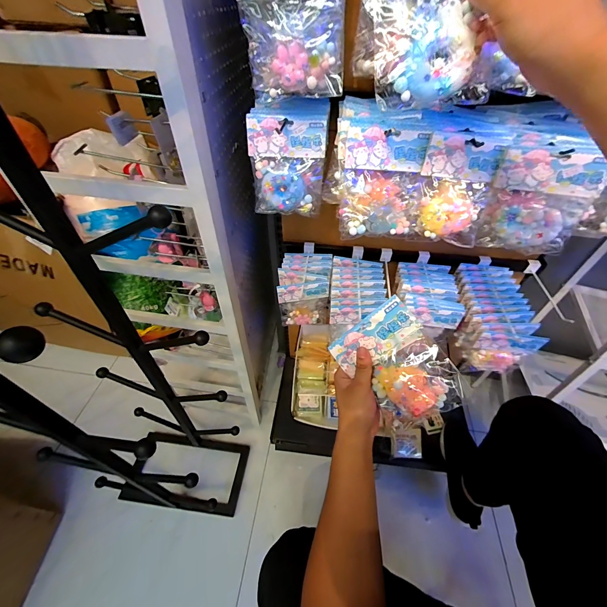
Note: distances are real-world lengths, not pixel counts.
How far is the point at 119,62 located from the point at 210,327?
1.659ft

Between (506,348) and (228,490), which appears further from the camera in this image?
(228,490)

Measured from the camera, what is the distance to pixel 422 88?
317mm

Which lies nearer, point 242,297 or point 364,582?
point 364,582

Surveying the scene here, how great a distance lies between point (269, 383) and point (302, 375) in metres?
0.267

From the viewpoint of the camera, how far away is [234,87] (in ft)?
1.954

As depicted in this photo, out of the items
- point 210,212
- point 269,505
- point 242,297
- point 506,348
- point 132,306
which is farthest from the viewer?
point 132,306

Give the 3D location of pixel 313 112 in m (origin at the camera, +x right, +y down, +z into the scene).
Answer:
(0.016, -0.307, 0.470)

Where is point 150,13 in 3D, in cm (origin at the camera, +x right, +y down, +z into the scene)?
(-15.8, -30.0, 30.2)

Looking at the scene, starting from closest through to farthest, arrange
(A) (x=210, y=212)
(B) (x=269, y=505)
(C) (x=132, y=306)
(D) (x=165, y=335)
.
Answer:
(A) (x=210, y=212), (B) (x=269, y=505), (C) (x=132, y=306), (D) (x=165, y=335)

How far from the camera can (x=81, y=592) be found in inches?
29.01

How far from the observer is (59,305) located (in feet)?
3.282

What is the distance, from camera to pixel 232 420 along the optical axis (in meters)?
1.037

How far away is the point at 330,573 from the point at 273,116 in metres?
0.640

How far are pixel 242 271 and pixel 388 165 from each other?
47.2cm

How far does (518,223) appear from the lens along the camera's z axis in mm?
460

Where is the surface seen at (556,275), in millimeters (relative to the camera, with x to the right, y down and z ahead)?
(695, -78, 803)

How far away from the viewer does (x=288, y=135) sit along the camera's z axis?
472 millimetres

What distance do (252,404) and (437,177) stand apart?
31.94 inches

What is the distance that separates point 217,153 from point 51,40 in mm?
248

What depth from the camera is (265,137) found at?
476mm

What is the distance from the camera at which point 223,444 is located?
3.294ft

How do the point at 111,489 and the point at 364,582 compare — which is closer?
the point at 364,582
